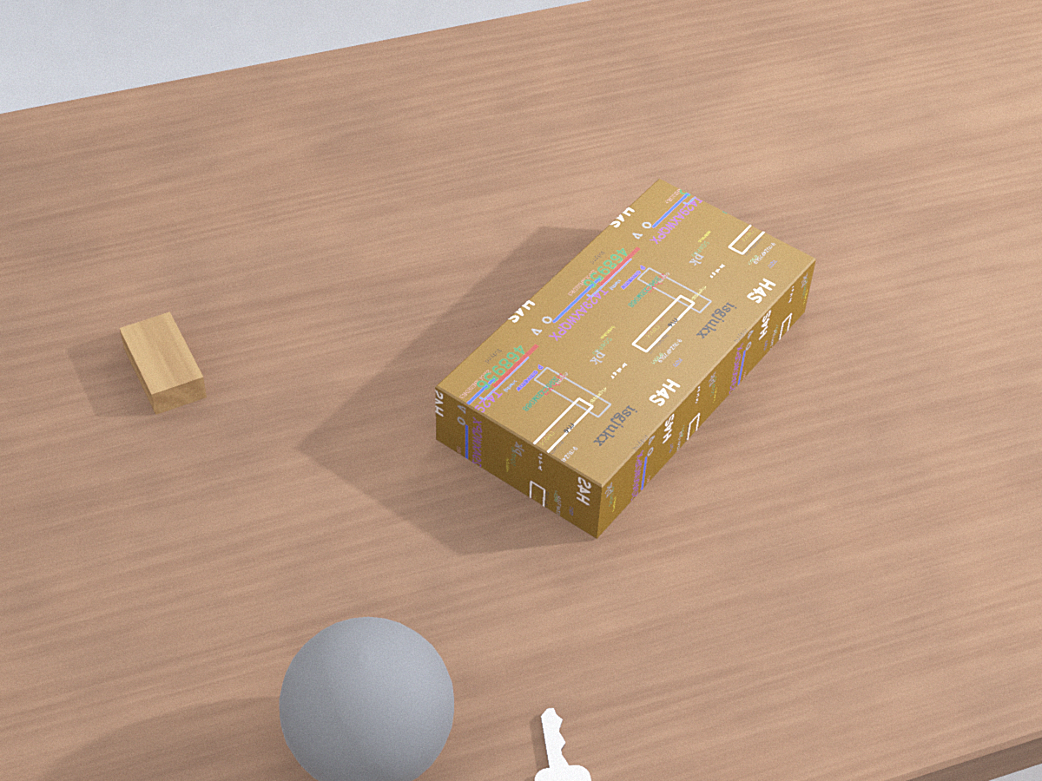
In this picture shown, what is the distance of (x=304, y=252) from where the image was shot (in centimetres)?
87.0

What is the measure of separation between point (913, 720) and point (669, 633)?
0.105 metres

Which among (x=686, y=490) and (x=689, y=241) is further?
(x=689, y=241)

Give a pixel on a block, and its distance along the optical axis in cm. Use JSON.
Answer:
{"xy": [163, 363], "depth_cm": 79.9}

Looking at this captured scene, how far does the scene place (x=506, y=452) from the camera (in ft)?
2.492

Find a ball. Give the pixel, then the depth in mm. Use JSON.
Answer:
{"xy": [366, 703], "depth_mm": 629}

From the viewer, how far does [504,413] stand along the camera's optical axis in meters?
0.753

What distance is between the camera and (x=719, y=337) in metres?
0.786

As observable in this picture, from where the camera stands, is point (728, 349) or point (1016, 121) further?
point (1016, 121)

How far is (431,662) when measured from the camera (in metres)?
0.650

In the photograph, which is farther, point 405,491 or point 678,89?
point 678,89

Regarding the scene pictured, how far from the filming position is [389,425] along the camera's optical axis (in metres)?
0.797

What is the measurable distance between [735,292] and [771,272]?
0.076 feet

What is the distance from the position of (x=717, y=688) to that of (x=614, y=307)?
0.187 m

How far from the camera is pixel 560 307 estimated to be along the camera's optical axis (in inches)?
31.35

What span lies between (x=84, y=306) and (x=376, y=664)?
29.6 centimetres

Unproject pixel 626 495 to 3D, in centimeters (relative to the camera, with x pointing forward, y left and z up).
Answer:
(76.1, -4.6, -4.6)

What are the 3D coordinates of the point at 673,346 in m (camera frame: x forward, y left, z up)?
(0.782, -0.069, 0.020)

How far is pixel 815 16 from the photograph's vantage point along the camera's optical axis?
1009mm
